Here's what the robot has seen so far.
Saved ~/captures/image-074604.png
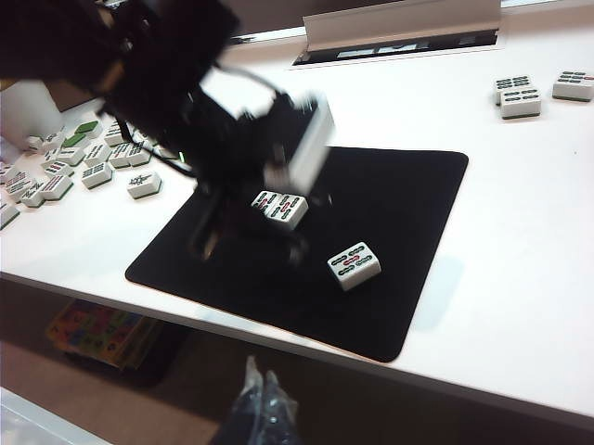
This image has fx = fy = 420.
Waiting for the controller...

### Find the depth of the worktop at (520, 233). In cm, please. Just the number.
41.5

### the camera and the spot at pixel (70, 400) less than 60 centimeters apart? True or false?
false

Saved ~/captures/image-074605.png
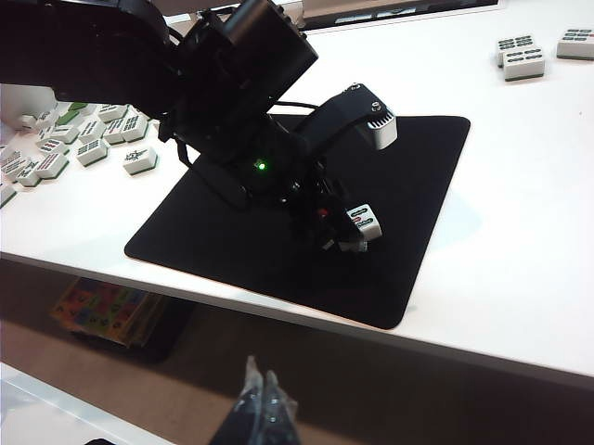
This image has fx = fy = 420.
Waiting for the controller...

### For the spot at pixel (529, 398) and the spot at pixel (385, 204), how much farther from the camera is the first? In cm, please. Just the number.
53.0

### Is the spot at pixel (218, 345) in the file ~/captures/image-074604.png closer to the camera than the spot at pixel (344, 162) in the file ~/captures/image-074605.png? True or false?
false

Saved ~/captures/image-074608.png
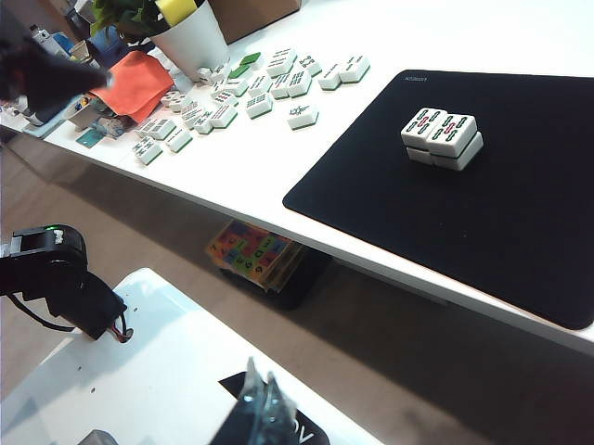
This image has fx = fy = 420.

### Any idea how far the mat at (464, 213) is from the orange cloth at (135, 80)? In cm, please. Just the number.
82.4

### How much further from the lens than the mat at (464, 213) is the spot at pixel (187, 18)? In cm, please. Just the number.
48.0

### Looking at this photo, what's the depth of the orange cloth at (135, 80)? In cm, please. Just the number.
95.7

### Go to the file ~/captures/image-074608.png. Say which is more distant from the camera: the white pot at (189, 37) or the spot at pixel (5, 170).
spot at pixel (5, 170)

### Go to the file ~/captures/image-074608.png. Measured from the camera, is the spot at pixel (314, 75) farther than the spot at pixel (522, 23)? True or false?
true

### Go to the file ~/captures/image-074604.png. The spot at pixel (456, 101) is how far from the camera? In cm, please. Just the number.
59.9

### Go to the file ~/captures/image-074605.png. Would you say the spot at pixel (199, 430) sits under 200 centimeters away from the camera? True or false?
true

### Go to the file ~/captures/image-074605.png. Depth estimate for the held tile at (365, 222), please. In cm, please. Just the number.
40.7

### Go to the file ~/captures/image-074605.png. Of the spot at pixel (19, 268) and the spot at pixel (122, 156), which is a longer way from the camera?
spot at pixel (19, 268)

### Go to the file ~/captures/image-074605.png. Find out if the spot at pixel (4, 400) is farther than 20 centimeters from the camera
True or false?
true

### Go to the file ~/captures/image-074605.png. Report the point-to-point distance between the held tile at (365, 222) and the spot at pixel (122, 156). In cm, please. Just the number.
47.9

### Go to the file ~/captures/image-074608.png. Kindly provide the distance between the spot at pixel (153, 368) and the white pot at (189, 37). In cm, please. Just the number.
71.8

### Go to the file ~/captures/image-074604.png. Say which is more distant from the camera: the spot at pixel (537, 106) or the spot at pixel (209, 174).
spot at pixel (537, 106)

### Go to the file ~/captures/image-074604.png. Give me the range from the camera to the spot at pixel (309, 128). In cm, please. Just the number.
28.1

